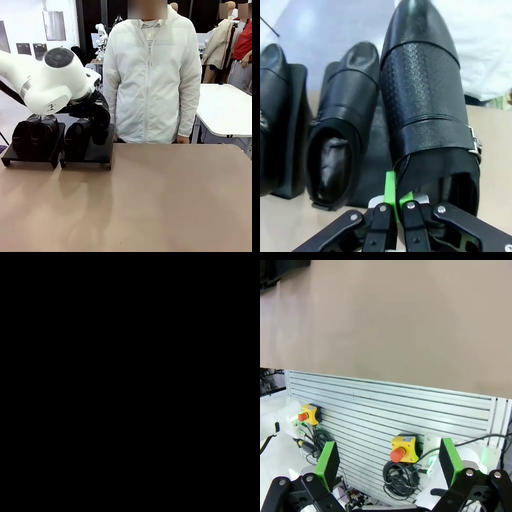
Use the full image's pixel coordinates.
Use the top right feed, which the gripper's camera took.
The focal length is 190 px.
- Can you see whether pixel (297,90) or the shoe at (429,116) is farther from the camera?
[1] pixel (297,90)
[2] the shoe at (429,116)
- [1] pixel (297,90)
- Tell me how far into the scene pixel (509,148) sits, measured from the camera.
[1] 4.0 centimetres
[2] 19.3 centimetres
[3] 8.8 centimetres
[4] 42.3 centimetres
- [4] 42.3 centimetres
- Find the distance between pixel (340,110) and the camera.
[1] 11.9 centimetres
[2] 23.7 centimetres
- [2] 23.7 centimetres
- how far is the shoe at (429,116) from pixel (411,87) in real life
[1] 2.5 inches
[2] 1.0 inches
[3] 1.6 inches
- [2] 1.0 inches
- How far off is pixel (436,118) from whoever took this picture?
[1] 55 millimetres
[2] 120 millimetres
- [2] 120 millimetres
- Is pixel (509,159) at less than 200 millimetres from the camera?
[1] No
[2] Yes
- [1] No
